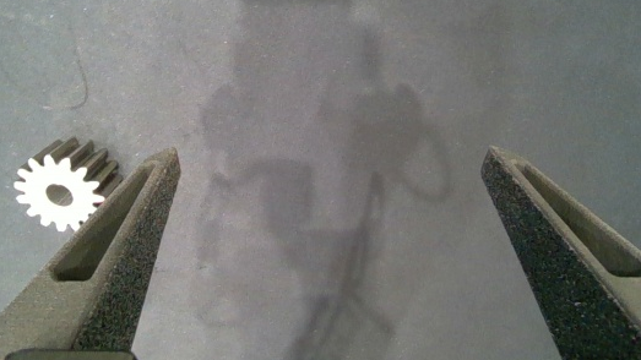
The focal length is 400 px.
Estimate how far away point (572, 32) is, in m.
0.226
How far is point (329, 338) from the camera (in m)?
0.329
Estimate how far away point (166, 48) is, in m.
0.226
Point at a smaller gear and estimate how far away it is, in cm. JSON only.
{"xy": [70, 176], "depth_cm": 22.7}
